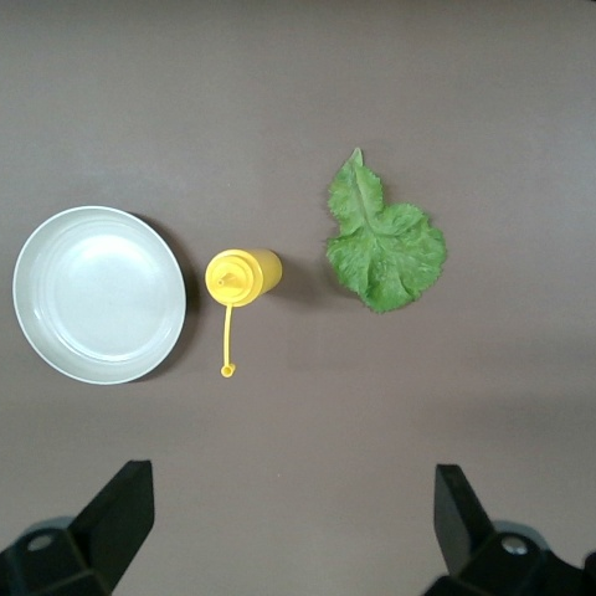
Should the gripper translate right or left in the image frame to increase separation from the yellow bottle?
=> right
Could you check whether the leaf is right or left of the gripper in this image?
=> right
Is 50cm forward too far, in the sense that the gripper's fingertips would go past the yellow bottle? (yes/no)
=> yes
